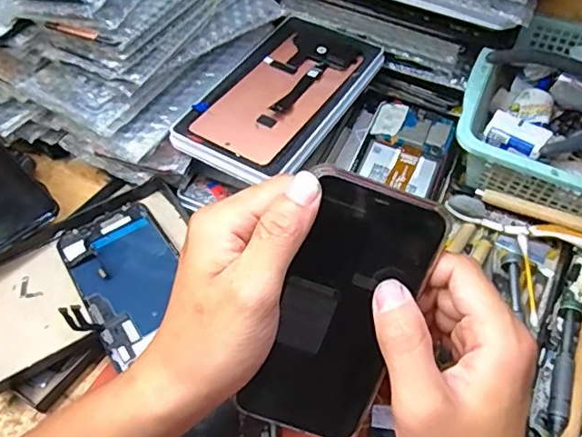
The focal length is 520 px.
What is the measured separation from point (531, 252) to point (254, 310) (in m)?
0.277

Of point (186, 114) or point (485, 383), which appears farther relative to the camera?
point (186, 114)

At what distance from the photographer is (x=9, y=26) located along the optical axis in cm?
37.2

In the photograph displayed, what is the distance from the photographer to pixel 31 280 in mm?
383

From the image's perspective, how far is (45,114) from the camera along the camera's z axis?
0.442 meters

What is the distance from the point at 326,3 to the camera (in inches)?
19.10

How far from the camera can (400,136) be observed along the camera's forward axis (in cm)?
44.0

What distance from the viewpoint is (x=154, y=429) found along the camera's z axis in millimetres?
243

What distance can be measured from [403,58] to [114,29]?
24.8 cm

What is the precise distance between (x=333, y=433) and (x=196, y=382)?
0.333ft

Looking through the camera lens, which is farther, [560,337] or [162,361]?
[560,337]

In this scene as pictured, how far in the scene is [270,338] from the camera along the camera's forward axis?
0.240 m

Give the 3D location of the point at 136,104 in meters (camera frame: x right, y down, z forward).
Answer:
(-0.114, -0.084, 0.392)

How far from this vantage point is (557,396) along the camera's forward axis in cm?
32.6

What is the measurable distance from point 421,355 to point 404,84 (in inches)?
13.09

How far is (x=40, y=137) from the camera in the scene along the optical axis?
45.0cm

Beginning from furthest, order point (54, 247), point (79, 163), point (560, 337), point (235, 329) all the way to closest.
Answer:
point (79, 163) > point (54, 247) > point (560, 337) > point (235, 329)

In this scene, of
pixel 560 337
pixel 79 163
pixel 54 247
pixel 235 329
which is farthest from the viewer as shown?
pixel 79 163

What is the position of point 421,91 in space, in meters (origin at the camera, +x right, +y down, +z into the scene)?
(0.126, -0.122, 0.494)

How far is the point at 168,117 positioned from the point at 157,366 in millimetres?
219

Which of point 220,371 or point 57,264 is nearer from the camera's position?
point 220,371

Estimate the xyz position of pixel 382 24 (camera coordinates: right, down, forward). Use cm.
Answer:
(8.4, -17.7, 47.2)

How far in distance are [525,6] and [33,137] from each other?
40.7cm
